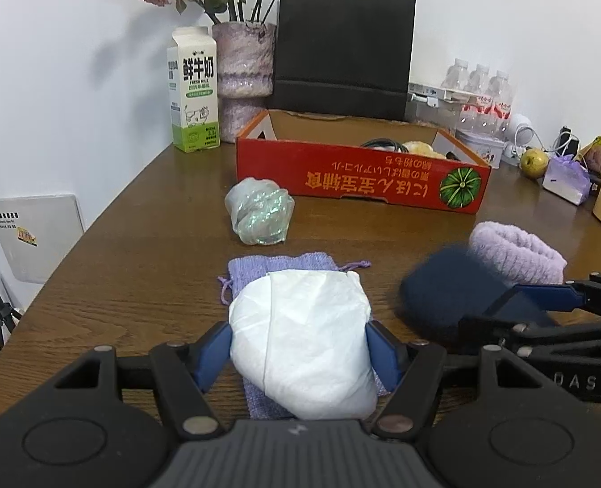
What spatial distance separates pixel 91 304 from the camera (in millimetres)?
228

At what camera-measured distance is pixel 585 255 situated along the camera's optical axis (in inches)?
13.41

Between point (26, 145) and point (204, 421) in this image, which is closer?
point (204, 421)

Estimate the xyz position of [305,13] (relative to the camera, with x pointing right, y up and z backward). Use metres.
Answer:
(0.009, 0.420, -0.501)

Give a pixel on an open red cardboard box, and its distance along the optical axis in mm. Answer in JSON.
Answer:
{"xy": [364, 177], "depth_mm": 395}

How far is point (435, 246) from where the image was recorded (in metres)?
0.335

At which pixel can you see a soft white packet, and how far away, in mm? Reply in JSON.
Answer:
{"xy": [301, 324], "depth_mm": 149}

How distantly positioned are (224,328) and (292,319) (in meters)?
0.031

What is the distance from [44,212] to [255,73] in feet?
2.435

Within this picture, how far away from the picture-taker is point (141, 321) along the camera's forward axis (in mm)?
221

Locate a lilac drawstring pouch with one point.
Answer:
(283, 264)

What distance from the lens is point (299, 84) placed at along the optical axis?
22.44 inches

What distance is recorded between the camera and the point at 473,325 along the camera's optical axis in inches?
6.88

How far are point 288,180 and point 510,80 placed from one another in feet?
2.248

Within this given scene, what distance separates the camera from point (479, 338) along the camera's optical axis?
0.560 feet

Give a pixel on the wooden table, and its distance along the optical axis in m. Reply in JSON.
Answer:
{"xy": [145, 262], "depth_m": 0.282}

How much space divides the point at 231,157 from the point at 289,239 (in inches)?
10.87

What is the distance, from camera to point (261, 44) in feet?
1.712

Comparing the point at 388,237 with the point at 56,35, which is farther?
the point at 56,35

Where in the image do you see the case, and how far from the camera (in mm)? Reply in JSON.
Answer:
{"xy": [444, 297], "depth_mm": 214}

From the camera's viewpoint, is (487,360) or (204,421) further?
(487,360)

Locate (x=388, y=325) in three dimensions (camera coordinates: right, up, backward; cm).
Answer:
(6.4, -6.0, -23.3)
